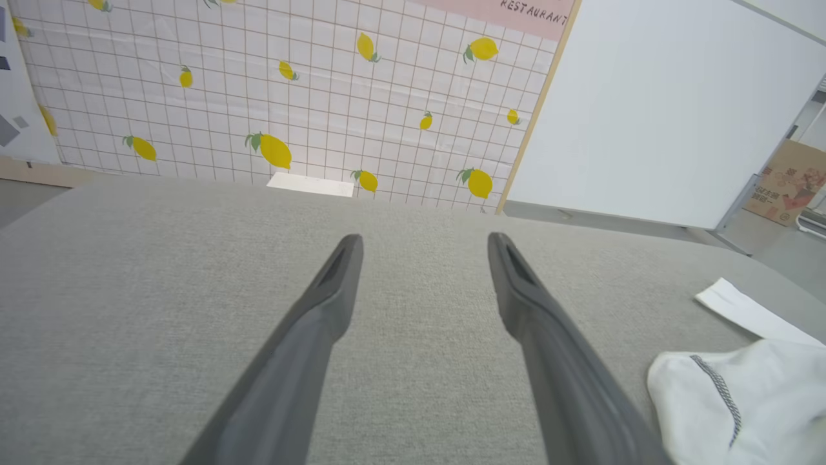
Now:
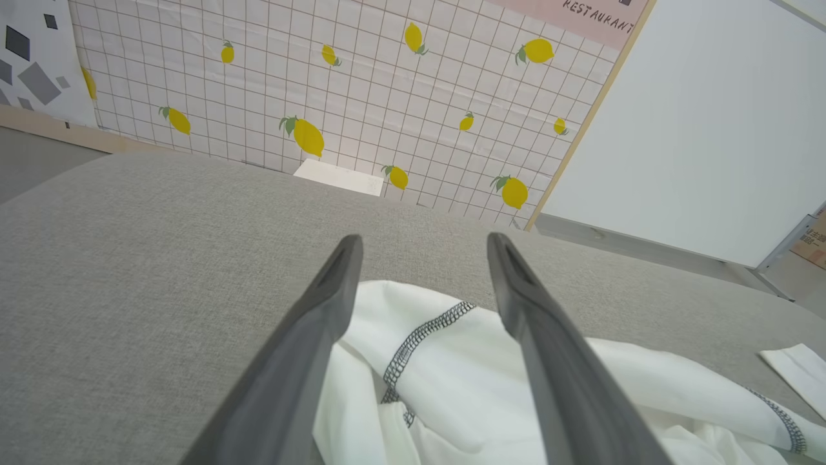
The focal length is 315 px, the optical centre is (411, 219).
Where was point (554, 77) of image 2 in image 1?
[501, 71]
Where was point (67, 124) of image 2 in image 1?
[29, 163]
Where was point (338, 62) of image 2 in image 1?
[296, 76]
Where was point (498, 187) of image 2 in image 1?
[464, 180]
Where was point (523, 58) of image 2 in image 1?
[470, 57]
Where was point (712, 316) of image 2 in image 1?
[649, 266]
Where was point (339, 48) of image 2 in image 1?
[296, 63]
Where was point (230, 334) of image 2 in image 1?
[217, 318]
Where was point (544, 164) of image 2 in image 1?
[503, 153]
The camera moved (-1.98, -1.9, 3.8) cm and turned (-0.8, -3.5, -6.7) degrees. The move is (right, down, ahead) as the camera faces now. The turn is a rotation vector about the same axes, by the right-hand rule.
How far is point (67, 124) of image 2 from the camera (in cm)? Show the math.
Same point in image 1: (29, 163)
Lens distortion: too large to triangulate
Depth ~ 81.7 cm
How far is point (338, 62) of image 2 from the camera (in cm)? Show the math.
Same point in image 1: (296, 76)
Lens distortion: small
With the camera's turn undone = (296, 76) rotated by (0.8, 3.5, 6.7) degrees = (334, 62)
Disparity in x = 334 - 338 = -4 px, too small to triangulate
Depth ~ 72.8 cm
